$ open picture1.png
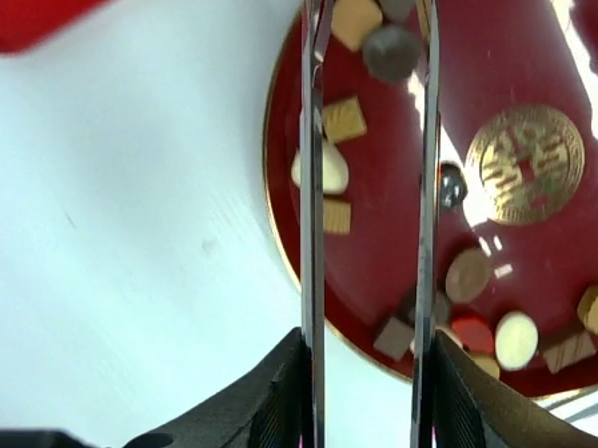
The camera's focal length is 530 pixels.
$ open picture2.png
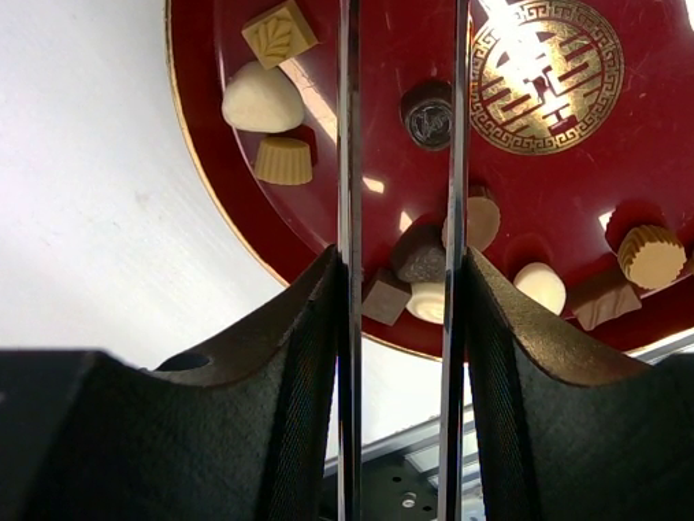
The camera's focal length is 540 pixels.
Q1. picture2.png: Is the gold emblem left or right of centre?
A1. right

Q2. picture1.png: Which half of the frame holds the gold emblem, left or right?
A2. right

